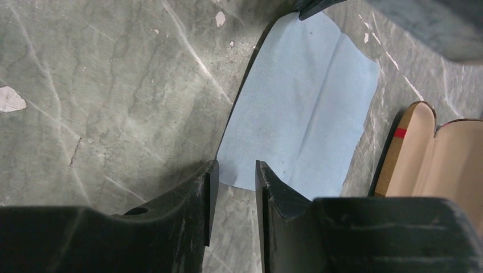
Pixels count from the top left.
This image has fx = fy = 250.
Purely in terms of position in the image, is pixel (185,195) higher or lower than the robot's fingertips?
lower
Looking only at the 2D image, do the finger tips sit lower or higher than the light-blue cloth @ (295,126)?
lower
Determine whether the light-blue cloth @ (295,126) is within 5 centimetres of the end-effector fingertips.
no
